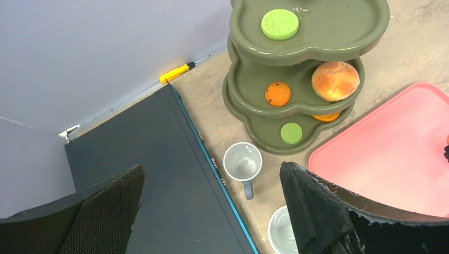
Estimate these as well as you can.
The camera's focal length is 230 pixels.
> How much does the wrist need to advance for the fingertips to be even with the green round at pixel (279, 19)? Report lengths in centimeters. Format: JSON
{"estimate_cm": 19.8}
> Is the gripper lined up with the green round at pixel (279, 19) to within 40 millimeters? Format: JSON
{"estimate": false}
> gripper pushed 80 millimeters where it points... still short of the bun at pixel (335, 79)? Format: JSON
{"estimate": true}
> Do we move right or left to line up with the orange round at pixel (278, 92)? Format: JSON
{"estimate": "right"}
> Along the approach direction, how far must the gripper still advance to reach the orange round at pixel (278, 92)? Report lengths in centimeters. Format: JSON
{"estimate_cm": 20.8}
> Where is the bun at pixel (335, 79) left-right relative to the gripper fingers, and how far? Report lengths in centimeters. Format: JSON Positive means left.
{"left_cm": -16.5}
